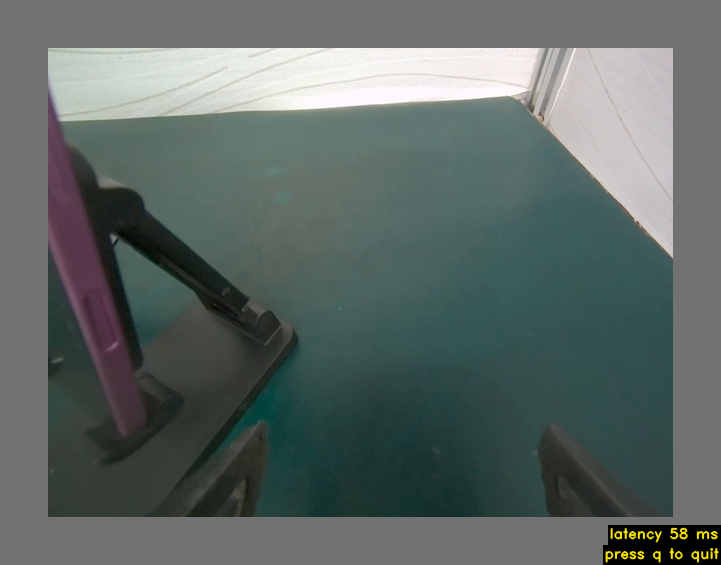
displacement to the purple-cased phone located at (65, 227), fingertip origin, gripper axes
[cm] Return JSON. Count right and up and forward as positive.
{"right_cm": -7.4, "up_cm": 6.7, "forward_cm": 0.1}
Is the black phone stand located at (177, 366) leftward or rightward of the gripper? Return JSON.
{"answer": "left"}
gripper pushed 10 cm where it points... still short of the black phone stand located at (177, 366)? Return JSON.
{"answer": false}
